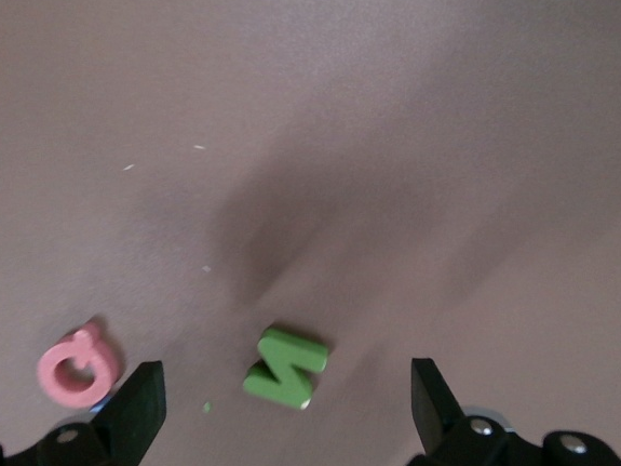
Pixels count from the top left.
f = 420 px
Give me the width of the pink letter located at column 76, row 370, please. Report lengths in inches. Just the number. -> 1.4
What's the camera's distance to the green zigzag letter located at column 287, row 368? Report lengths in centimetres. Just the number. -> 19.0
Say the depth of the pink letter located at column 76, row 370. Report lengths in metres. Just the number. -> 0.195
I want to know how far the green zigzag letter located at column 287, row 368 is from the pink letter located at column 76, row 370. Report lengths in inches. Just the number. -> 3.9
